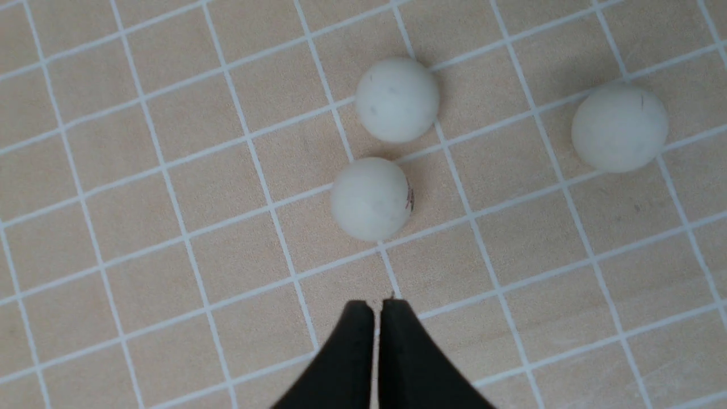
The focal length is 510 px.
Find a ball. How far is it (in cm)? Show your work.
Pixel: (397, 91)
Edges: (397, 57), (397, 142)
Apparent size = 142 − 57 = 85 px
True size ≈ 3.8 cm
Distance = focal length × true size ÷ apparent size = 510 × 3.8 ÷ 85 = 22.8 cm
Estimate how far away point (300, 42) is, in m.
0.271
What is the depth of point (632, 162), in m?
0.227
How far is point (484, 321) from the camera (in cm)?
25.3
